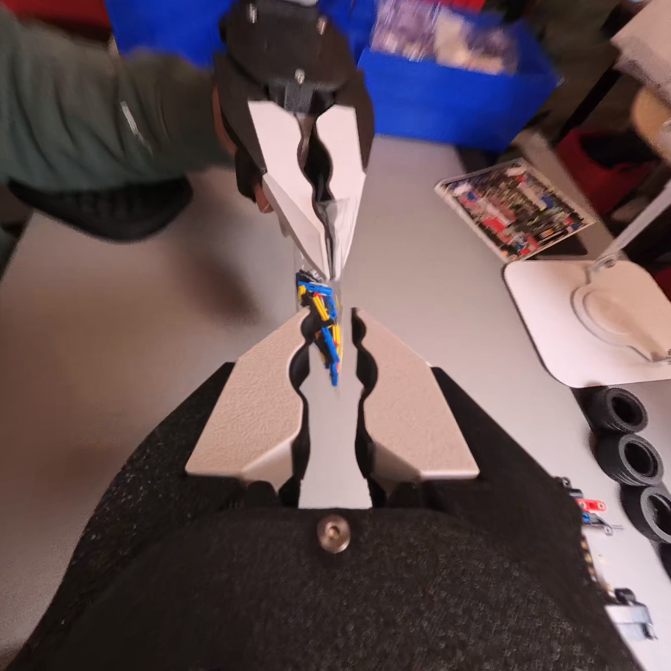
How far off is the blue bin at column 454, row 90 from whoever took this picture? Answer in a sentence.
In camera coordinates, the blue bin at column 454, row 90 has a depth of 392 mm.
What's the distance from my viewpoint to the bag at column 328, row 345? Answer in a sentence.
Measured from the camera, the bag at column 328, row 345 is 177 mm away.
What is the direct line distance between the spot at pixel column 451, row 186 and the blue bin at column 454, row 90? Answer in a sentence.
A straight line from the spot at pixel column 451, row 186 to the blue bin at column 454, row 90 would be 121 mm long.
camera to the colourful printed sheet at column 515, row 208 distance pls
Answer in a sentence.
The range from the camera to the colourful printed sheet at column 515, row 208 is 422 mm.
